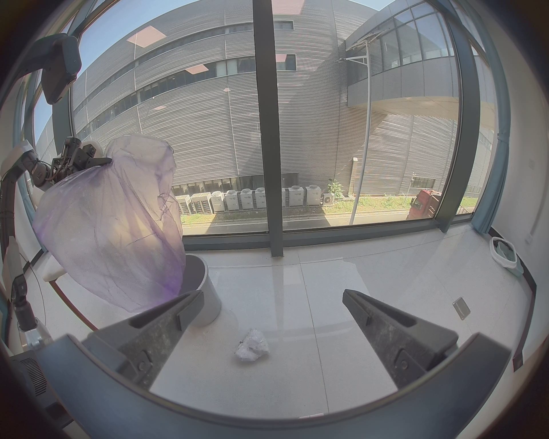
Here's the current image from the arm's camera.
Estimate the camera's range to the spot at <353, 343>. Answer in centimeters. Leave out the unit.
39.9

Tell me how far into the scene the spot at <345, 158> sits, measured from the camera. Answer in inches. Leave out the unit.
27.3

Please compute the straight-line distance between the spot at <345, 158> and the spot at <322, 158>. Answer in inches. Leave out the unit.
5.1

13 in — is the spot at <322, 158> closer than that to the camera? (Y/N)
N.

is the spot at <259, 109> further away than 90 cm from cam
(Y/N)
N.

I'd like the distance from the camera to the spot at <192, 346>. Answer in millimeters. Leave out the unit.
415

